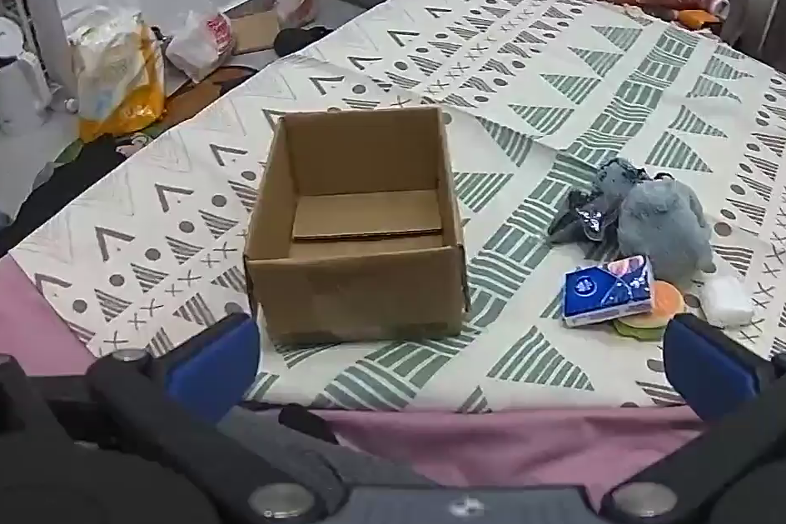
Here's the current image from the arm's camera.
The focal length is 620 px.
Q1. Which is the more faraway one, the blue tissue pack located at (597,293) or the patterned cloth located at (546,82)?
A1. The more distant is the patterned cloth.

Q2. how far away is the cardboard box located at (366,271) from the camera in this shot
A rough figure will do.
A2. 41 cm from the camera.

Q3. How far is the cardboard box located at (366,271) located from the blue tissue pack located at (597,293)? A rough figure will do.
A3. Around 18 cm, point to point.

